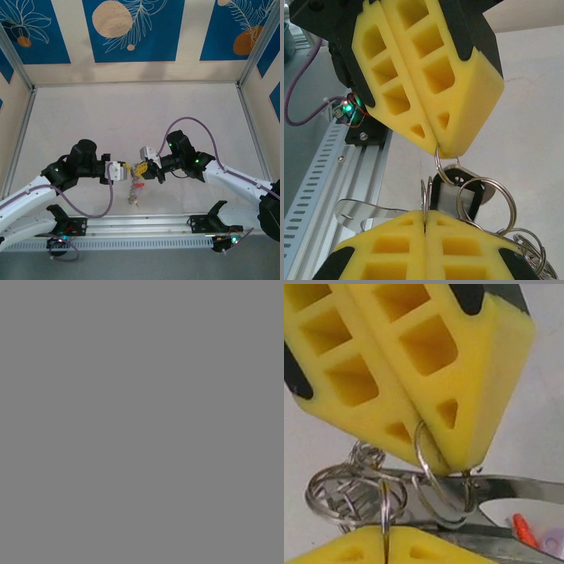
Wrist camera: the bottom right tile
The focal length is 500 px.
The distance between the lens and the point at (297, 435) is 37.4 cm.
From where the picture was taken, the point at (422, 448) is about 10.9 cm away.
From the camera's viewpoint, the closer of the point at (289, 379) and the point at (382, 530) is the point at (382, 530).
Relative to the camera, the point at (361, 351) sits at a depth of 10.5 cm.
distance from the point at (289, 379) to the point at (382, 530) is roughly 4.2 cm
